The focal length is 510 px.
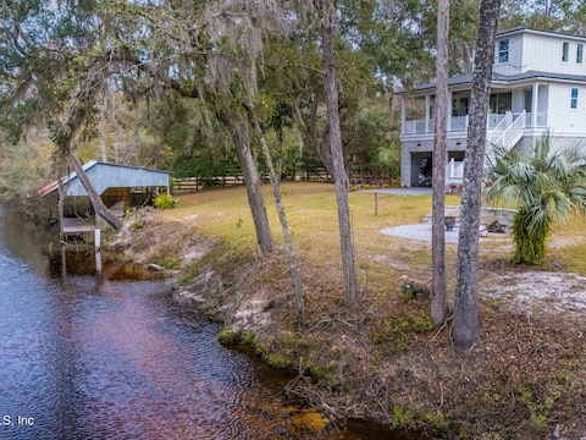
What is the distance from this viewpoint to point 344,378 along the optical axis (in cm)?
805

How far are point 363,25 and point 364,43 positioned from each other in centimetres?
350

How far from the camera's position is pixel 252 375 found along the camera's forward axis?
896cm

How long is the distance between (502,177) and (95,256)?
632 inches

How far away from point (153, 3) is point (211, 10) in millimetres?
2140

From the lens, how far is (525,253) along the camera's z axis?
1048 centimetres

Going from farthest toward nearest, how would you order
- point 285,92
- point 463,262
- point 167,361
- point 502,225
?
point 502,225 → point 285,92 → point 167,361 → point 463,262

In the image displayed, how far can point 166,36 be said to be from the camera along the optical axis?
10105 mm

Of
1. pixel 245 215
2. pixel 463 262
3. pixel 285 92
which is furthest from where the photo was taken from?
pixel 245 215

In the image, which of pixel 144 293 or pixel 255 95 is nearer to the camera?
pixel 255 95

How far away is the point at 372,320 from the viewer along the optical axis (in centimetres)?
876

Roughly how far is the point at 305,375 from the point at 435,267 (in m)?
2.81

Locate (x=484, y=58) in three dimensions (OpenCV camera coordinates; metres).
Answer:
(2.57, -2.18, 6.83)

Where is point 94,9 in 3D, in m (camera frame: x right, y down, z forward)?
(-4.12, -4.38, 10.83)

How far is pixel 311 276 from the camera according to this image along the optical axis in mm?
11109

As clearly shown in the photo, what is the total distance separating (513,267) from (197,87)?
8.01 meters

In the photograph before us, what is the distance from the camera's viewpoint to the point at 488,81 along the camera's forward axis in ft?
22.5

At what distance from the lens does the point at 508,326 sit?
774 centimetres

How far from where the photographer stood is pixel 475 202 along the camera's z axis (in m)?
7.18

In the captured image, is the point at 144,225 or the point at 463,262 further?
the point at 144,225

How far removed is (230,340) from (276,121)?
688 inches

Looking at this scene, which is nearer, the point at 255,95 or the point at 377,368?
the point at 377,368

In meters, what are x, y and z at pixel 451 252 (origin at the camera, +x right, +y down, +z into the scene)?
(3.85, 0.79, 12.38)
